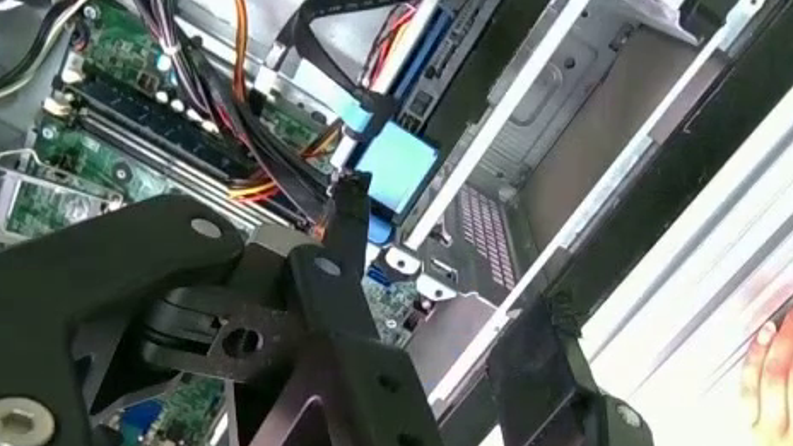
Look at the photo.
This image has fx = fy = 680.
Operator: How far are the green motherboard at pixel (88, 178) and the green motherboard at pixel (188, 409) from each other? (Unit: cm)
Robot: 16.6 centimeters
